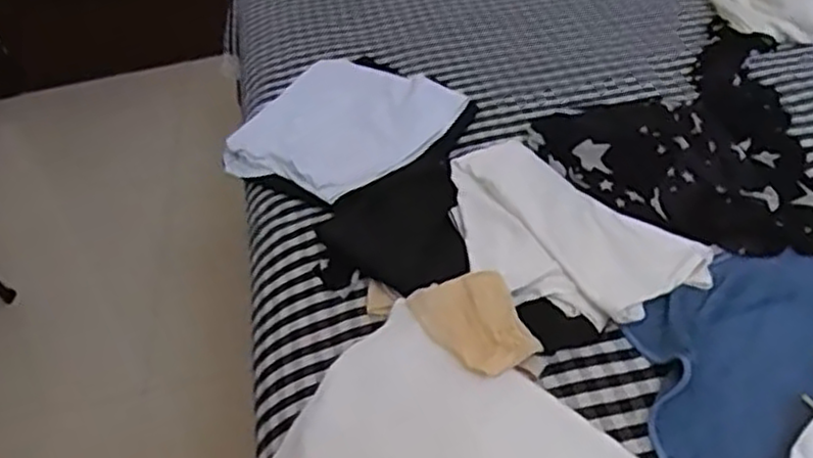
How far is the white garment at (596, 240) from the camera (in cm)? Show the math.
Opposite edges: (466, 154), (707, 288)
True size: about 29.0 cm
Apparent size = sqrt((707 - 466)^2 + (288 - 154)^2) = 276 px
Focal length: about 730 px
Depth = focal length * true size / apparent size = 730 * 29.0 / 276 = 76.7 cm
